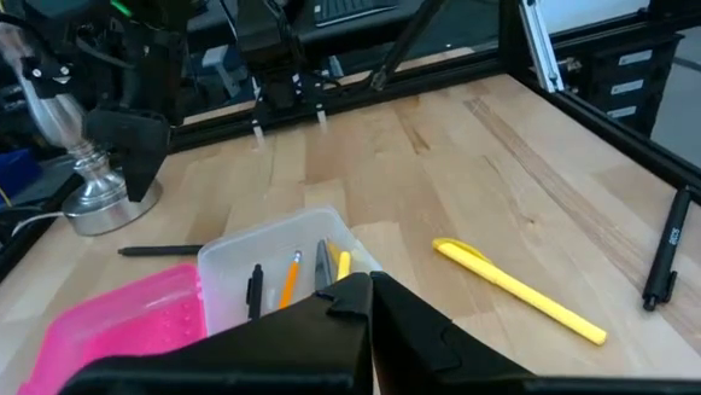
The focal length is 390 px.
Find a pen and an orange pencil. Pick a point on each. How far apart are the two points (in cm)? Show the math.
Pen: pixel (466, 255), depth ≈ 31.2 cm
Orange pencil: pixel (286, 290), depth ≈ 33.5 cm
Difference across the image ≈ 14.9 cm
Depth difference = 33.5 - 31.2 = 2.3 cm
Straight-line distance = √(difference across the image² + depth difference²) = √(14.9² + 2.3²) = 15.1 cm
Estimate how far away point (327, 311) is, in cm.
7.8
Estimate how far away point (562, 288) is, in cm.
27.9
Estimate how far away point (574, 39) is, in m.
0.602
